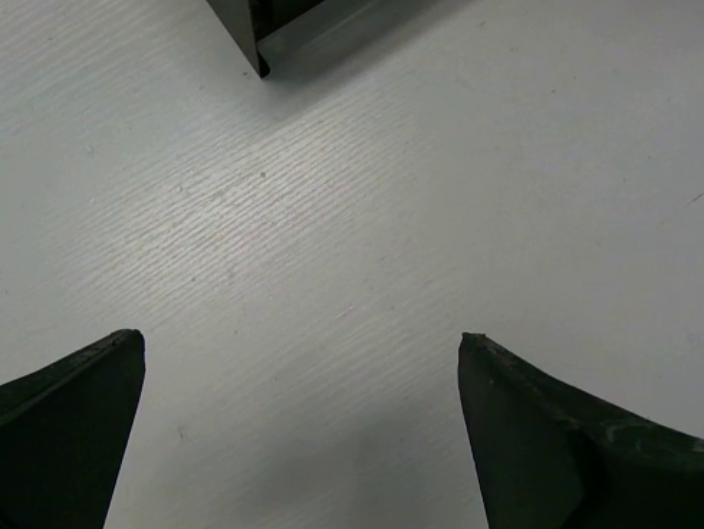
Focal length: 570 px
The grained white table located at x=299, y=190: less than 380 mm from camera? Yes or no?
Yes
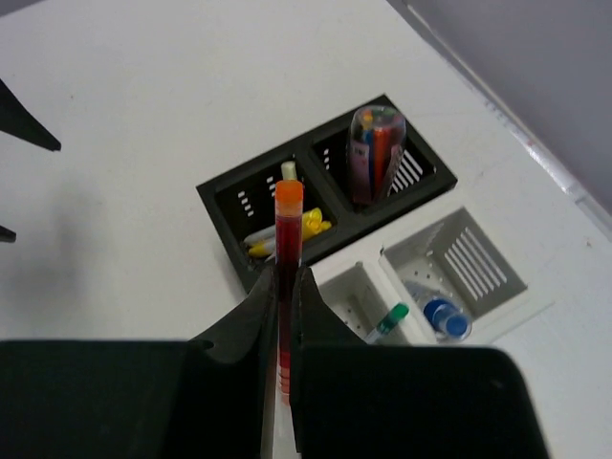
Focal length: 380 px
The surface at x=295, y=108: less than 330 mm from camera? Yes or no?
No
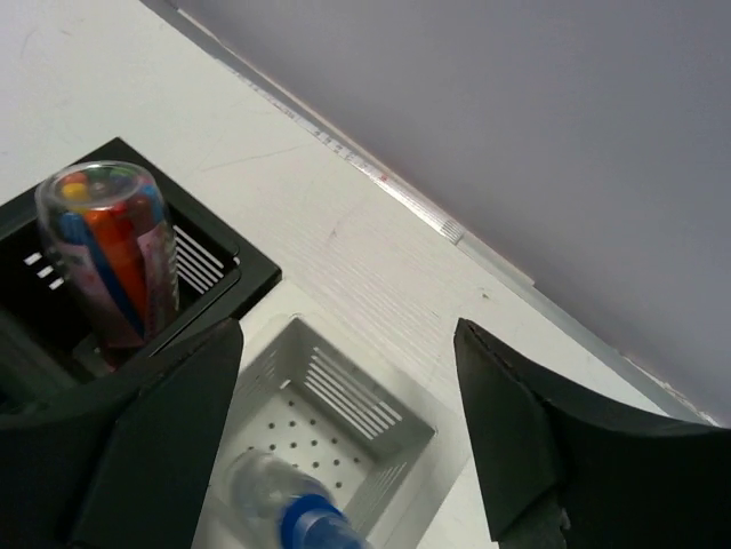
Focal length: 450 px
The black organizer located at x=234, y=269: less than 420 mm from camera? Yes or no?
Yes
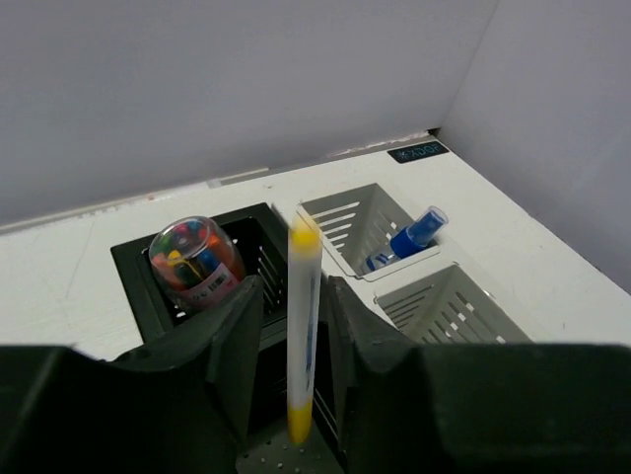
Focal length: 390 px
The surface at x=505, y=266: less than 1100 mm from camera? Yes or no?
Yes
